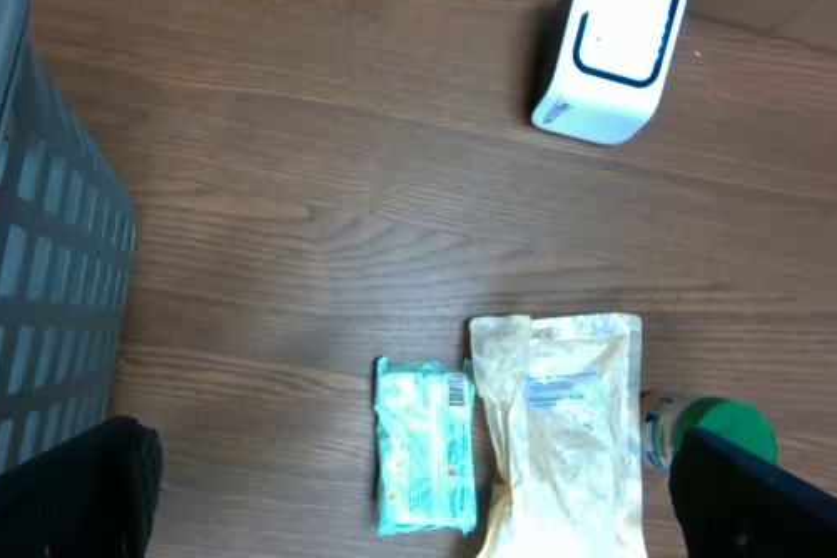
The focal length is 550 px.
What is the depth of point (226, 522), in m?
0.388
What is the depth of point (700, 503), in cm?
8.7
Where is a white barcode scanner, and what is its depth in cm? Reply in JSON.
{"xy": [618, 12], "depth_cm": 41.4}
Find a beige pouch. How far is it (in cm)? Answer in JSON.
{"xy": [555, 365], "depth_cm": 42.4}
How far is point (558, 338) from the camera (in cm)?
43.0
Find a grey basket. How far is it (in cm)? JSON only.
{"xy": [5, 209], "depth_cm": 18.4}
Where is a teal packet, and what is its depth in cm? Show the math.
Position in the image: (426, 391)
Opposite edges: (378, 446), (470, 446)
Apparent size = 470 - 378 = 92 px
Physical size ≈ 6.7 cm
Distance = focal length * physical size / apparent size = 550 * 6.7 / 92 = 40.1 cm
